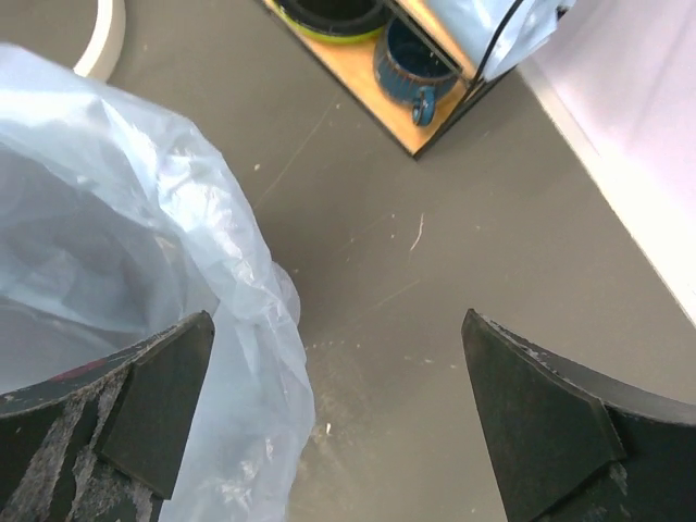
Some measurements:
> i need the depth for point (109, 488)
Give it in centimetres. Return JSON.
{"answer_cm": 8.5}
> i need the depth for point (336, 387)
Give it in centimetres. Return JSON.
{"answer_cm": 42.9}
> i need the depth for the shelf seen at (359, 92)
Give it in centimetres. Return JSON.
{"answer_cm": 44.0}
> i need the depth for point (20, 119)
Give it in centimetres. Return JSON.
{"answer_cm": 15.5}
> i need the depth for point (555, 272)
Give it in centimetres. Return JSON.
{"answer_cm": 46.1}
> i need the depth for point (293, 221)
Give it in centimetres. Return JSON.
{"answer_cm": 43.6}
